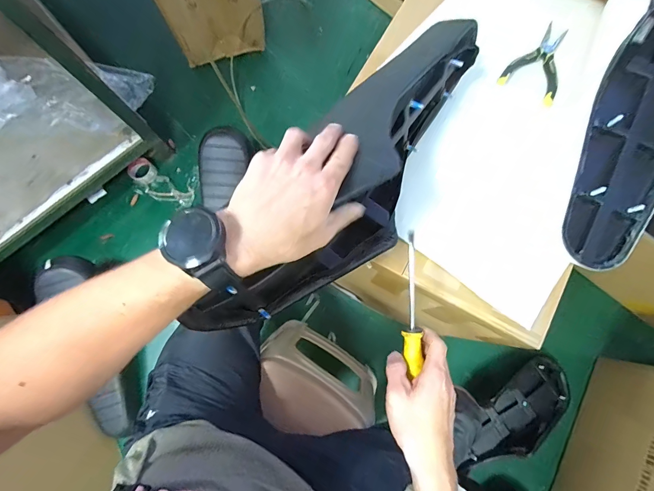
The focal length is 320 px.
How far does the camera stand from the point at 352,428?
0.56 m

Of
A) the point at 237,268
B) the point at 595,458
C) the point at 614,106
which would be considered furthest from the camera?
the point at 595,458

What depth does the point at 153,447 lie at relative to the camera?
0.40 meters

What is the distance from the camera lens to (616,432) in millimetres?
838

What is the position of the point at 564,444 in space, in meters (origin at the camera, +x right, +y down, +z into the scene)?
(0.750, 0.630, 0.971)

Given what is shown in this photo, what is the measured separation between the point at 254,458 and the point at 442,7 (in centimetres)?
76.1

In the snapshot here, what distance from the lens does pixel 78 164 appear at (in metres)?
1.05

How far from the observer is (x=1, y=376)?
0.696 ft

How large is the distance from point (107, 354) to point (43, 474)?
515 millimetres

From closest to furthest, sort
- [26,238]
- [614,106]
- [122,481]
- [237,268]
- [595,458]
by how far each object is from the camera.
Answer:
[237,268], [122,481], [614,106], [595,458], [26,238]

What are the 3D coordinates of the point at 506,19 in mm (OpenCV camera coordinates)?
(310, -390, 543)

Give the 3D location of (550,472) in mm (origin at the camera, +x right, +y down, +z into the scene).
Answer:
(689, 697, 945)

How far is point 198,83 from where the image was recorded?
1.32 meters

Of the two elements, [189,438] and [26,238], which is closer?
[189,438]

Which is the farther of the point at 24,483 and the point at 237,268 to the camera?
the point at 24,483

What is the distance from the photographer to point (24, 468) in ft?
1.67

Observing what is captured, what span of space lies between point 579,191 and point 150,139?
1174 mm

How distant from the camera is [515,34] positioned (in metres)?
0.54

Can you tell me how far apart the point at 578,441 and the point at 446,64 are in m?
1.14

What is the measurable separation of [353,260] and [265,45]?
3.978ft

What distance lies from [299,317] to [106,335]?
869mm

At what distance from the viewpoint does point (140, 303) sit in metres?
0.24

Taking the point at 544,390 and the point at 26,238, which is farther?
the point at 26,238
